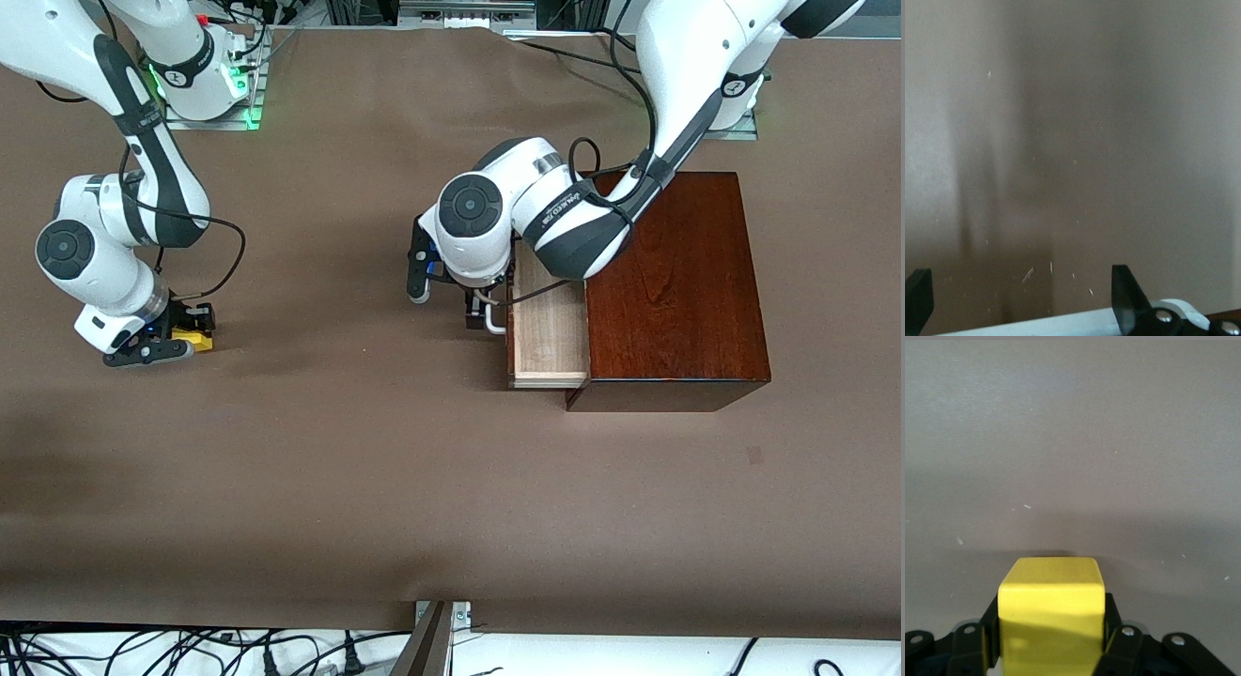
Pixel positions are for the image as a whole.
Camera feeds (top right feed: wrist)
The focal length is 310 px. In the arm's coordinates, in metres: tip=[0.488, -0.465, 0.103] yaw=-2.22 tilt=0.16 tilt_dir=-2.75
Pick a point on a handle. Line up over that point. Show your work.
Handle: pixel (1040, 330)
Going straight down, the gripper lands at: (1013, 213)
Error right in the image ≈ 0.005 m
Error up in the image ≈ -0.006 m
Image right, in the arm's axes = (cos(yaw), sin(yaw)) = (cos(-2.22), sin(-2.22)) = (-0.605, -0.797)
Image up, in the arm's axes = (-sin(yaw), cos(yaw)) = (0.797, -0.605)
Move = error right × image right + error up × image up = 0.005 × (-0.605, -0.797) + (-0.006) × (0.797, -0.605) = (-0.008, 0.000) m
Goal = tip + move = (0.488, -0.465) + (-0.008, 0.000) = (0.480, -0.465) m
Distance to move = √((-0.008)² + 0.000²) = 0.008 m
Lined up before moving (within 0.02 m)? 0.008 < 0.02, so yes
